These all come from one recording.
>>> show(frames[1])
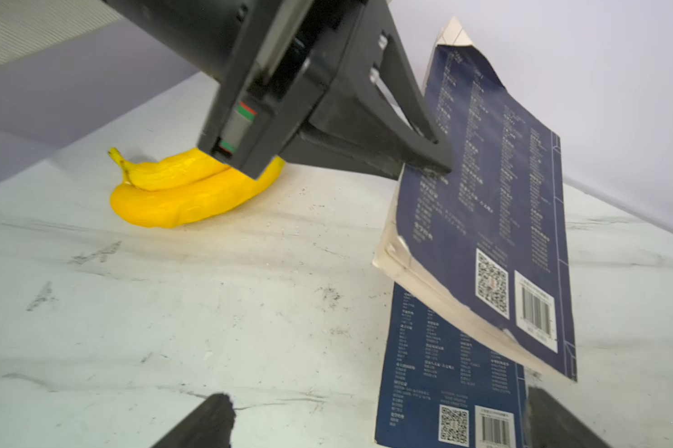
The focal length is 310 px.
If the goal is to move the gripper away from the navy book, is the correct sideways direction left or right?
Left

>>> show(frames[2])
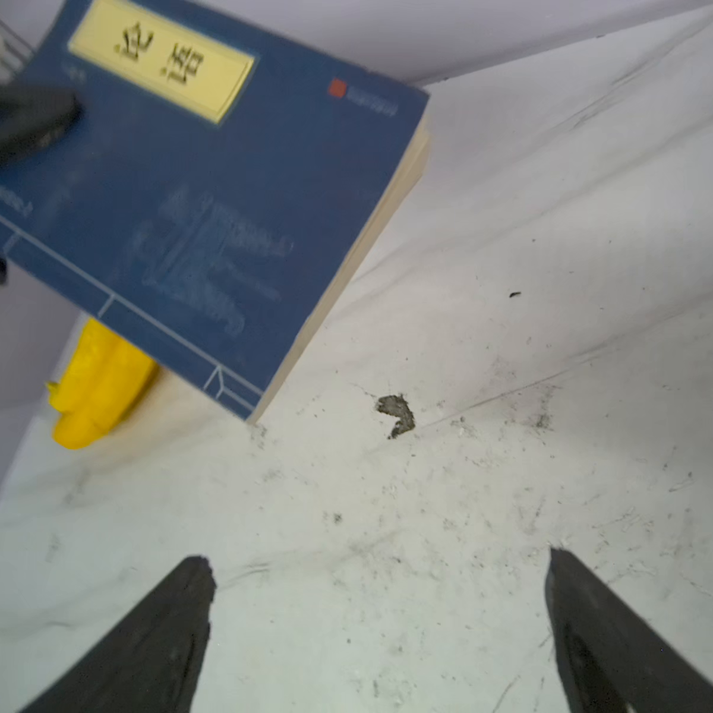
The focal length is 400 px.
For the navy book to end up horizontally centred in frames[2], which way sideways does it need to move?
Right

